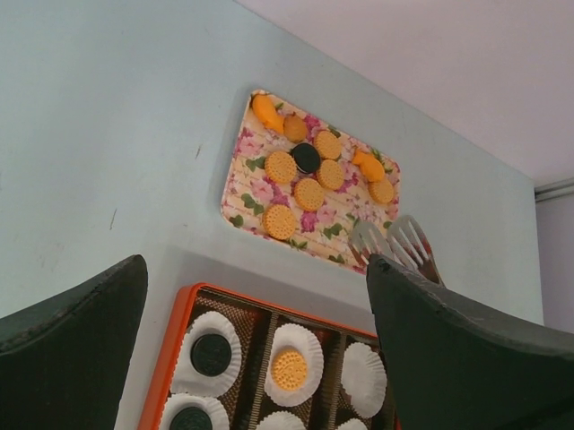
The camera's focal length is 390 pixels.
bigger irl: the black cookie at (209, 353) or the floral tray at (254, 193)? floral tray
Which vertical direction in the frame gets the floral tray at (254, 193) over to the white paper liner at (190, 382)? down
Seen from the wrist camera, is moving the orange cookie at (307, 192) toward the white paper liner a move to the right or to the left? left
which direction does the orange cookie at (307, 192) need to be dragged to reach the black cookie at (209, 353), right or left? left
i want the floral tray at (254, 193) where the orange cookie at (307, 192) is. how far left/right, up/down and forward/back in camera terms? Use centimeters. 7.5 right, 0.3 up, 3.2 forward
